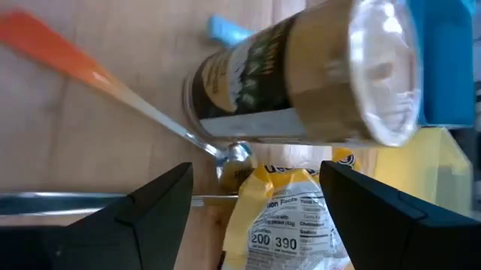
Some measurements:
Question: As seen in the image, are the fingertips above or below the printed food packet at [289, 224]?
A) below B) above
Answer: B

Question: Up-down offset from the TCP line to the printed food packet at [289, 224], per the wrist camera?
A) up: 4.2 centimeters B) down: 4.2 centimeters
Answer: B

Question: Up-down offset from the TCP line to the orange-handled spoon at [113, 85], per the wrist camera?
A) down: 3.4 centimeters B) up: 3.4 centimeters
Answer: B

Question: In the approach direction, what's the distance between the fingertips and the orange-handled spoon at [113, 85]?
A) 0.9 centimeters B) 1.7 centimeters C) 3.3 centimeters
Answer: C

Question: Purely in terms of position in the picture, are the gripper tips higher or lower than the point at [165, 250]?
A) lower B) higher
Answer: B

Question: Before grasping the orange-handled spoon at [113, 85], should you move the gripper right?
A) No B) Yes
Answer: A

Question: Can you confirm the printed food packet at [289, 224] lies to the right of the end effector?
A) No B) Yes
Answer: B

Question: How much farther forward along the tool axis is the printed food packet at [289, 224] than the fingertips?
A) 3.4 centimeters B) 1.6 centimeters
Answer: B

